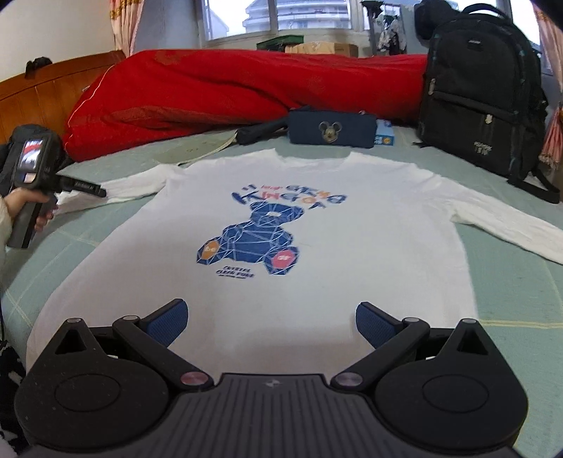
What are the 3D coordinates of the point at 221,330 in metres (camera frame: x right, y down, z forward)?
(-0.037, 0.066, 0.185)

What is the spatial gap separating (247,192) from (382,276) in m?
0.22

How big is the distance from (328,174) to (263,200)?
122 millimetres

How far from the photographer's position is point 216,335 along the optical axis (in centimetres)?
18.1

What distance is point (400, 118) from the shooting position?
65.2 cm

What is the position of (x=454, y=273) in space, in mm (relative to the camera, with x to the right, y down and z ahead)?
(164, 28, 194)

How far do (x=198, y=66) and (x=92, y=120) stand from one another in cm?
45.7

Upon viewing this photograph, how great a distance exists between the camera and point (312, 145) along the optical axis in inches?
22.01

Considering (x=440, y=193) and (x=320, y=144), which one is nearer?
(x=440, y=193)

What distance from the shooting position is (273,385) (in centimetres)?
5.4

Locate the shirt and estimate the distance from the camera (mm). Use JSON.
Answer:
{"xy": [282, 226], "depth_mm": 280}

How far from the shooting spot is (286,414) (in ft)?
0.15

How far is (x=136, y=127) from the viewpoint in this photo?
73.9 centimetres

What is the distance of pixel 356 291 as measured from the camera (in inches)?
7.89

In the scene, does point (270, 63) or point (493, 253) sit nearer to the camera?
point (493, 253)

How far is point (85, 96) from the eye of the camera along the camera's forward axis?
88.9 centimetres

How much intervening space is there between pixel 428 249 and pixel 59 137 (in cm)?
128.5

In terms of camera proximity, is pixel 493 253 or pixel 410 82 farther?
pixel 410 82

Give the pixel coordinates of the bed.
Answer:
(510, 282)
